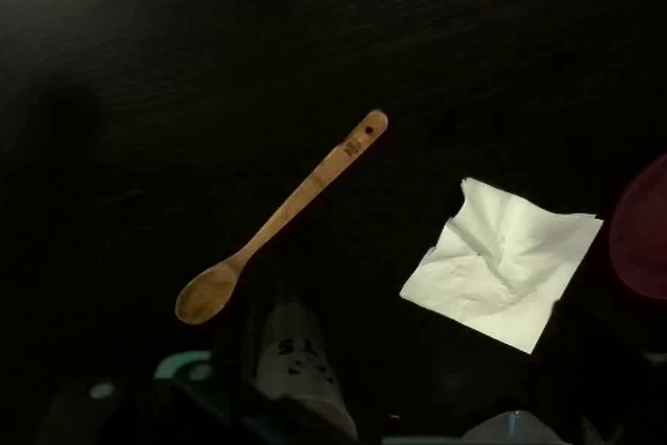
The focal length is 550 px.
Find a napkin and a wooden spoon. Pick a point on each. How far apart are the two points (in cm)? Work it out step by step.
Napkin: at (493, 274), depth: about 58.8 cm
Wooden spoon: at (201, 299), depth: about 60.0 cm
Gap in the image plane: about 31.6 cm
Depth gap = 60.0 - 58.8 = 1.2 cm
Total distance = sqrt(gap in the image plane^2 + depth gap^2) = sqrt(31.6^2 + 1.2^2) = 31.6 cm
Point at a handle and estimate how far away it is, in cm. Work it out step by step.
Position in the image: (374, 125)
Edges: (235, 261), (384, 114)
Size in the image = sqrt((384 - 235)^2 + (261 - 114)^2) = 209 px
Real size: about 21.0 cm
Depth = focal length * real size / size in the image = 550 * 21.0 / 209 = 55.3 cm
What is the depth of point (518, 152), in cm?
53.2
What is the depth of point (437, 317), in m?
0.621
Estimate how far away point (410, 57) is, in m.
0.488
